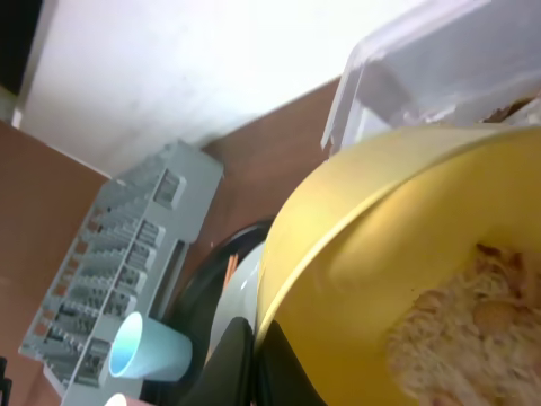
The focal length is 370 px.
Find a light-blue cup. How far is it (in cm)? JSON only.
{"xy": [150, 354], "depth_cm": 43.2}
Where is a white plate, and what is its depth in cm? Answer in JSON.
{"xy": [238, 300], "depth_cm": 43.5}
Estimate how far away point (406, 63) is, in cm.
32.1
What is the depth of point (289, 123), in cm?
58.6
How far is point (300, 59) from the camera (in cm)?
52.7
